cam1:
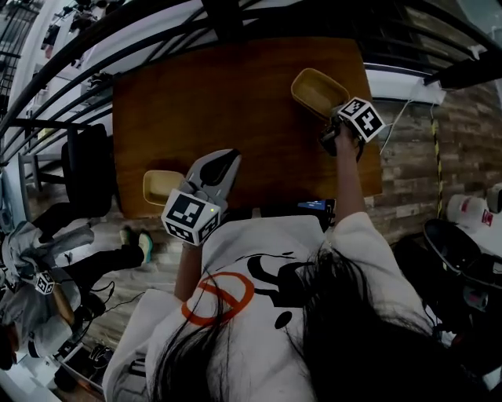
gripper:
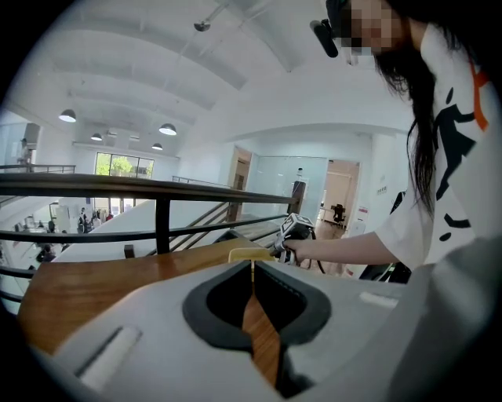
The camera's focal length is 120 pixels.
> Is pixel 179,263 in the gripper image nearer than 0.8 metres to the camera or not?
Yes.
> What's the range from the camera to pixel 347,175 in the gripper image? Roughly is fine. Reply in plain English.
The range from the camera to pixel 347,175 in the gripper image is 4.2 metres.
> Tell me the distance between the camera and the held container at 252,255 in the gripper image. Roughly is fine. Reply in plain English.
From the look of it, the held container at 252,255 in the gripper image is 0.5 metres from the camera.
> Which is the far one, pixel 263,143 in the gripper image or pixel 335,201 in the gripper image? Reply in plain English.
Depth comparison of pixel 263,143 in the gripper image and pixel 335,201 in the gripper image: the farther is pixel 335,201 in the gripper image.
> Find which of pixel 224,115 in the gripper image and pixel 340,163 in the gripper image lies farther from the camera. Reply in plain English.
Of pixel 224,115 in the gripper image and pixel 340,163 in the gripper image, the one farther from the camera is pixel 340,163 in the gripper image.
